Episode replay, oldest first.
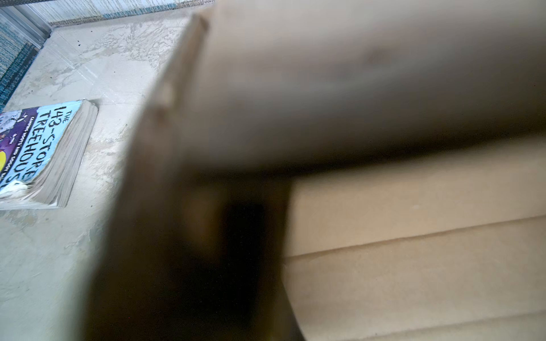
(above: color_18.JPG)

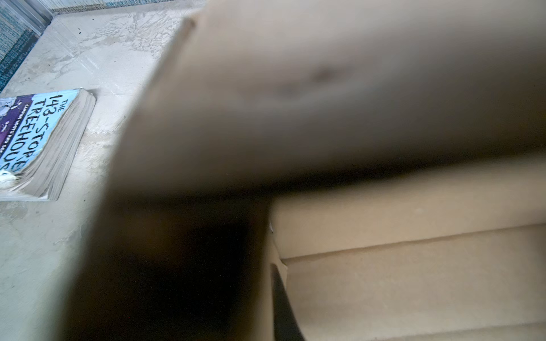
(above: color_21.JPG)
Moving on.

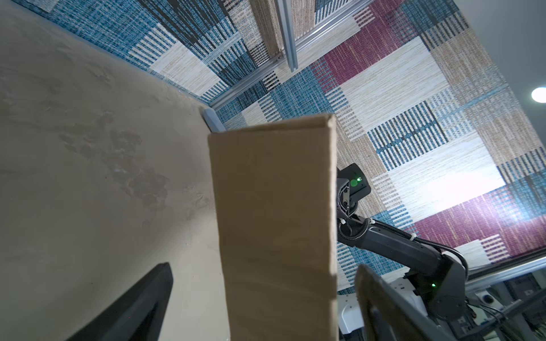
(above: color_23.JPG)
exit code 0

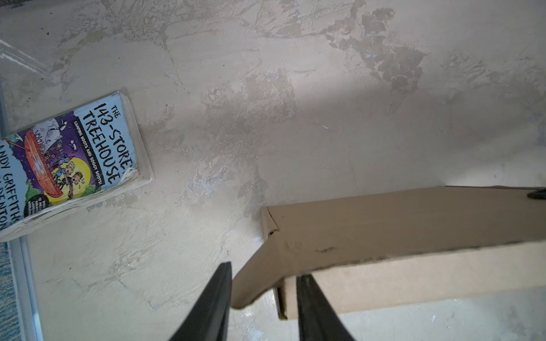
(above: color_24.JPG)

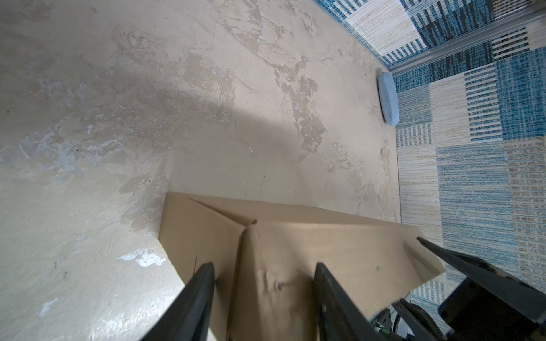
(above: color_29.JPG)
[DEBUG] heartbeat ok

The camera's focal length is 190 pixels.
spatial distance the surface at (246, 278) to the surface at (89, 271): 18 centimeters.
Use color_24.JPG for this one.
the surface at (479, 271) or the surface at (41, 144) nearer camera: The surface at (479, 271).
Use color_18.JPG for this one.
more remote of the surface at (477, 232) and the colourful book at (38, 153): The colourful book at (38, 153).
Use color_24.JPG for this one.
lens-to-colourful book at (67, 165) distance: 25 centimeters.
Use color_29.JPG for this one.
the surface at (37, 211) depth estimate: 16 centimeters.
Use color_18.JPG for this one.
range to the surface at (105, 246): 19 centimeters.
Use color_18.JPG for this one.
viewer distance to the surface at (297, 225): 17 centimeters.
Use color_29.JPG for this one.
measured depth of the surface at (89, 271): 17 centimeters.
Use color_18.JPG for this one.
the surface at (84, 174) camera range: 23 centimeters.
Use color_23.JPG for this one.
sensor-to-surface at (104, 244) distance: 23 centimeters.
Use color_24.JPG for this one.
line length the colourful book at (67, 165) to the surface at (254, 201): 25 centimeters.
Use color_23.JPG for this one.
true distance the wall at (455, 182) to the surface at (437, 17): 55 centimeters.
